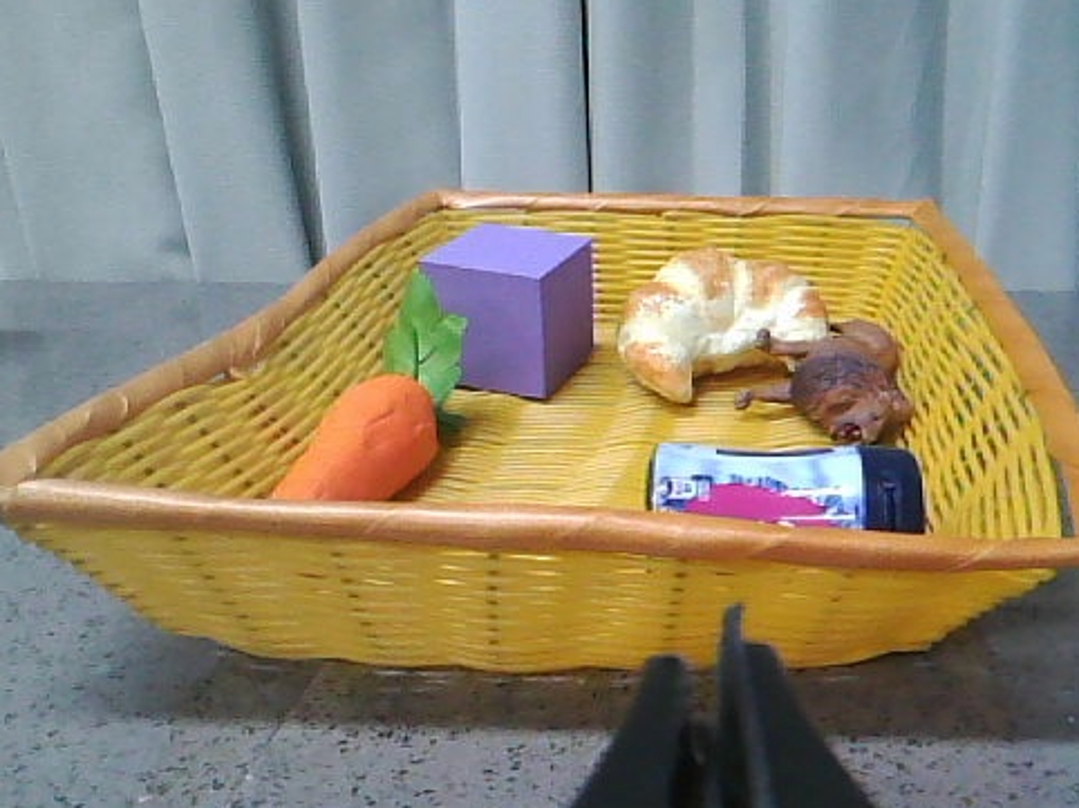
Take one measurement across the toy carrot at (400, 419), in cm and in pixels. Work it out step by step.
Real size ~ 3.8 cm
Edges: (350, 387), (437, 443)
Size in the image = sqrt((437 - 350)**2 + (443 - 387)**2) = 103 px
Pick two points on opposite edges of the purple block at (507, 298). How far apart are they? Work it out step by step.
Real size ~ 8.2 cm
Edges: (507, 227), (507, 392)
Size in the image = 392 - 227 = 165 px
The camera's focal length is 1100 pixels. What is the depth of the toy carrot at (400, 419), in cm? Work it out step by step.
Distance = focal length * real size / size in the image = 1100 * 3.8 / 103 = 40.6 cm
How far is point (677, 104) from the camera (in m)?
0.740
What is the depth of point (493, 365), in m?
0.504
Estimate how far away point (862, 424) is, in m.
0.446
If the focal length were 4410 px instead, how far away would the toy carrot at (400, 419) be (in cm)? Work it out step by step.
Distance = focal length * real size / size in the image = 4410 * 3.8 / 103 = 162.7 cm
